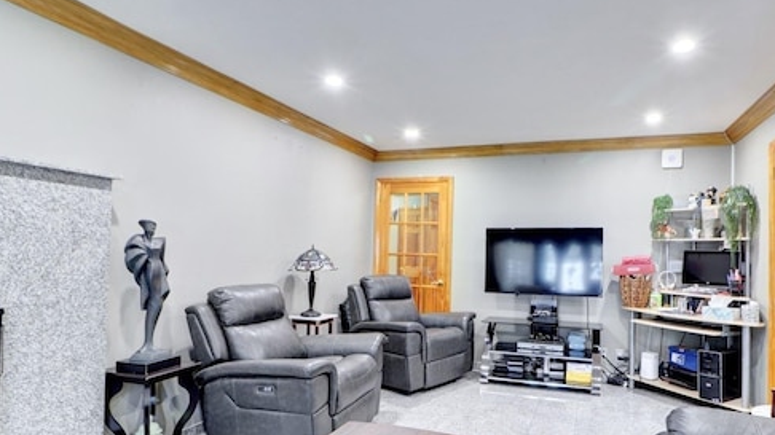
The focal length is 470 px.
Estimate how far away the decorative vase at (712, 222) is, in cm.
447.7
